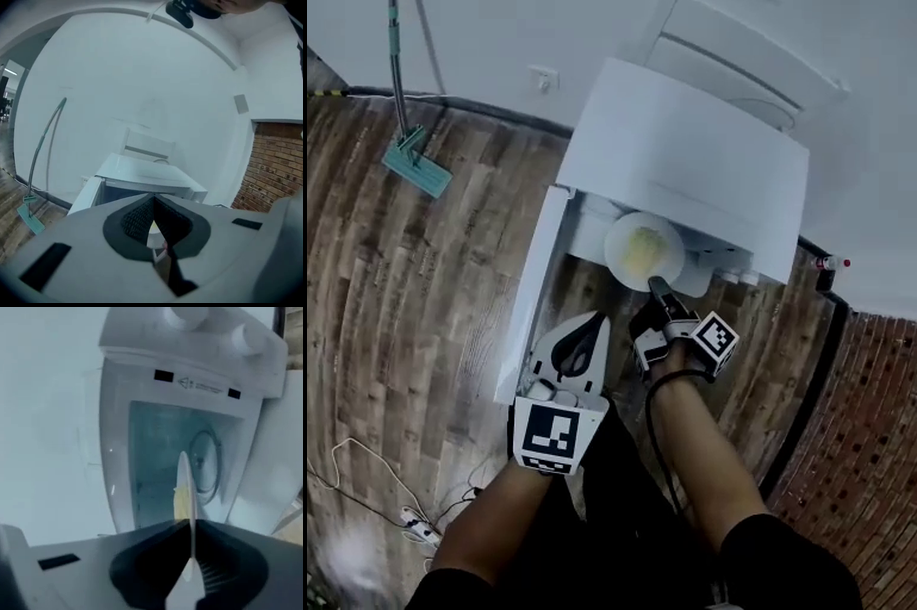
Which sits closer to the camera, the spot at (220, 359) or the spot at (279, 458), in this frame?

The spot at (220, 359).

Camera distance of the door near (289, 444) (inches)?

About 4.3 inches.

How much distance separates the camera from the spot at (302, 402) (inches)?

About 3.3 inches.

Please report the distance between the lens and the spot at (207, 501). Use inches.

About 11.3 inches.

Guess how far the spot at (216, 427) is from the lens. Use inches.

About 9.6 inches.

What is the distance between the camera and the spot at (216, 357) (inches)?

About 4.1 inches.

What depth does the camera see the spot at (201, 350) at (inches)?

About 4.0 inches.

